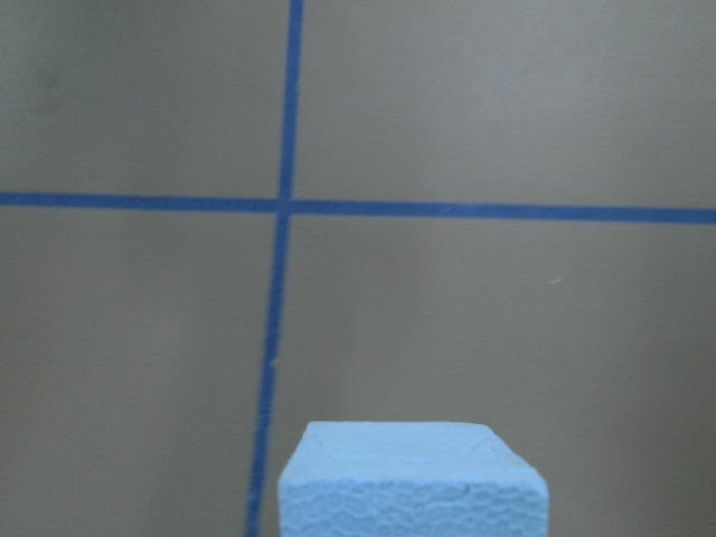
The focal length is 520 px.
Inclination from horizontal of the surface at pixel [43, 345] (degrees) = 0
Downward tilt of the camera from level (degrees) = 82
